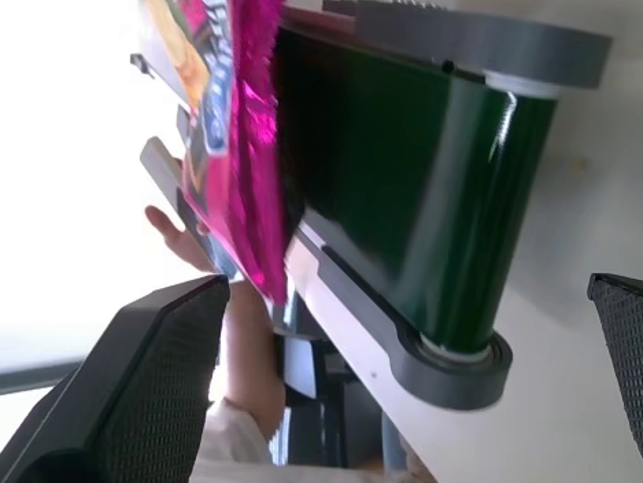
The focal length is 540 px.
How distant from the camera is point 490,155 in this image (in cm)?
10.3

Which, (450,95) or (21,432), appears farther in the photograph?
(450,95)

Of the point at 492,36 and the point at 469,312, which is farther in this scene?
the point at 469,312

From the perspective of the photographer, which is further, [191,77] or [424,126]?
[191,77]

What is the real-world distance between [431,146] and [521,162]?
0.02m

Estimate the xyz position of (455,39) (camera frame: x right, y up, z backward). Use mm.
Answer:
(25, 38, -99)

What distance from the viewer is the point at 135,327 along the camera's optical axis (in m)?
0.08

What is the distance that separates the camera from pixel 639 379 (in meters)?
0.08

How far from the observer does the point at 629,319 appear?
87mm

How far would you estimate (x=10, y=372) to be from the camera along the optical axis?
1111 millimetres

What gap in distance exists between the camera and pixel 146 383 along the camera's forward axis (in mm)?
69

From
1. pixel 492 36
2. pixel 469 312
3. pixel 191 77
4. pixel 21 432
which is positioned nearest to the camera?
pixel 21 432

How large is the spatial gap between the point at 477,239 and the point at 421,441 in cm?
20.4

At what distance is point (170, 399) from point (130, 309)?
0.051ft

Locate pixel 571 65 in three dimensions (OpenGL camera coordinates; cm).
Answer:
(4.3, 3.0, -8.9)

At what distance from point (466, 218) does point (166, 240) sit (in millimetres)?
573

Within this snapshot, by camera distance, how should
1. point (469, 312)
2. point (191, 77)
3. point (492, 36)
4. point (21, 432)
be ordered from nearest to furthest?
point (21, 432)
point (492, 36)
point (469, 312)
point (191, 77)

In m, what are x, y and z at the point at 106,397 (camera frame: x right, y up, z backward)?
(-0.025, -0.018, -0.063)

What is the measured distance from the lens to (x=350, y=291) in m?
0.15

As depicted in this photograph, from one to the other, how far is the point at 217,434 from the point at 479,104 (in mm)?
717

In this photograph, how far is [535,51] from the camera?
88 mm

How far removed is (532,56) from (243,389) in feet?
2.50

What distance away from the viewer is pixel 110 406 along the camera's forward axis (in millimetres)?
62
